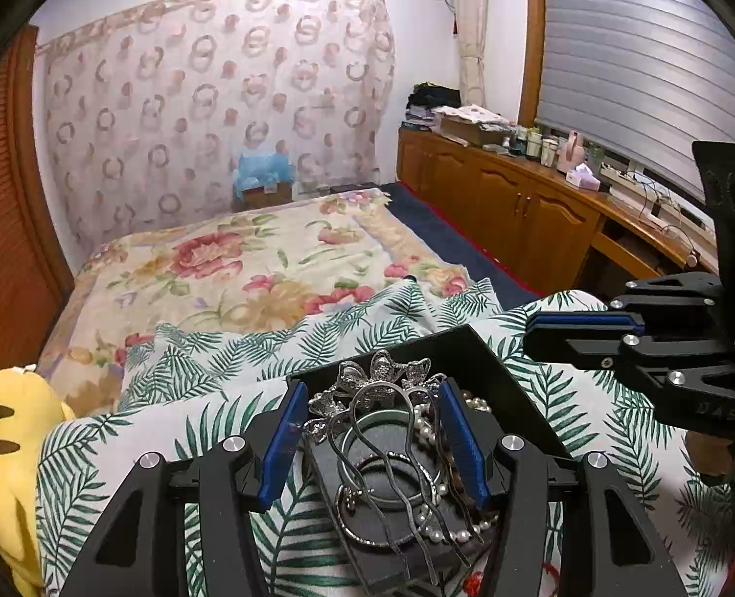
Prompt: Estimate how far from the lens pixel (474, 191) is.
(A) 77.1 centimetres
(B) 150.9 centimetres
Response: (B)

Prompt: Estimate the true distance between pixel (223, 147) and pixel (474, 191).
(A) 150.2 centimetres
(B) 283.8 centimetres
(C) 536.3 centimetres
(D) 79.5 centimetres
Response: (A)

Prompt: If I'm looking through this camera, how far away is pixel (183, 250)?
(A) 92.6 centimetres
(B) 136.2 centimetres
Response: (A)

